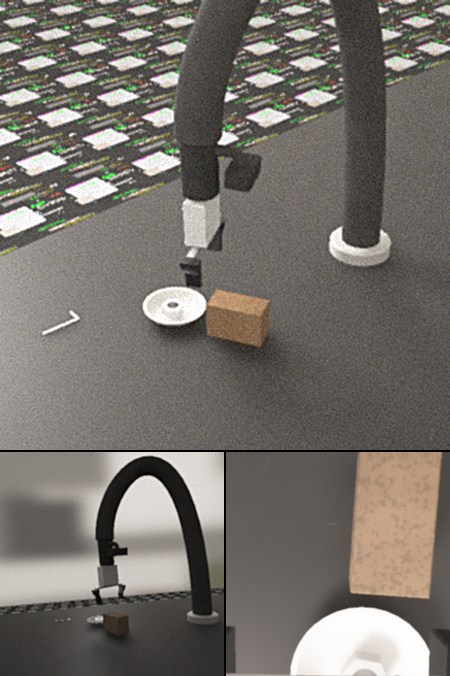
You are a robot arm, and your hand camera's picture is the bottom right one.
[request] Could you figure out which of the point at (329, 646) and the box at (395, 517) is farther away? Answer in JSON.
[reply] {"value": "point at (329, 646)"}
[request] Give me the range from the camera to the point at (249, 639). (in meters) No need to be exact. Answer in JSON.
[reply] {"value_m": 0.22}
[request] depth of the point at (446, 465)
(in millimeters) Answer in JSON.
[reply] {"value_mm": 203}
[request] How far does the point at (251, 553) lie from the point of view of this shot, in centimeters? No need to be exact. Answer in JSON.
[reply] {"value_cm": 21}
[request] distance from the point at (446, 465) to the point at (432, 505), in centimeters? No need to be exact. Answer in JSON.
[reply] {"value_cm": 6}
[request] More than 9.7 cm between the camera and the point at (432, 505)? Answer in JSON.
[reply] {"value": true}
